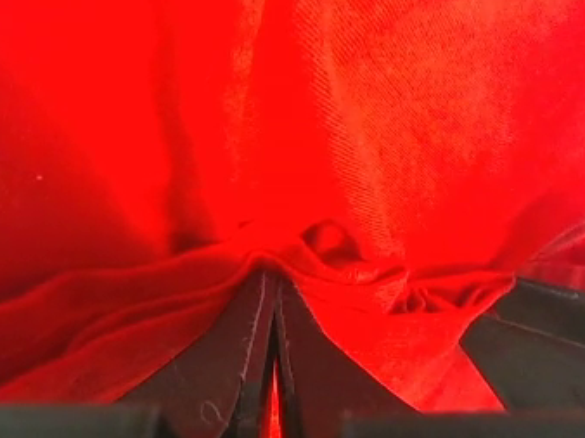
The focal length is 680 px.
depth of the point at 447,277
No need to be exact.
19cm

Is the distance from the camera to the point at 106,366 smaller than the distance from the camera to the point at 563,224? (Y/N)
Y

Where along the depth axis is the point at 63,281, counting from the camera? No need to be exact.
12cm

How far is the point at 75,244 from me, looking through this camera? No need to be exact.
11cm

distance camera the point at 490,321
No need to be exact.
20cm

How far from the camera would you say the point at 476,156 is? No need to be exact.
17cm

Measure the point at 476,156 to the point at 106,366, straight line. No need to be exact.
10cm

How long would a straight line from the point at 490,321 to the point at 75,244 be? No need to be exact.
13cm

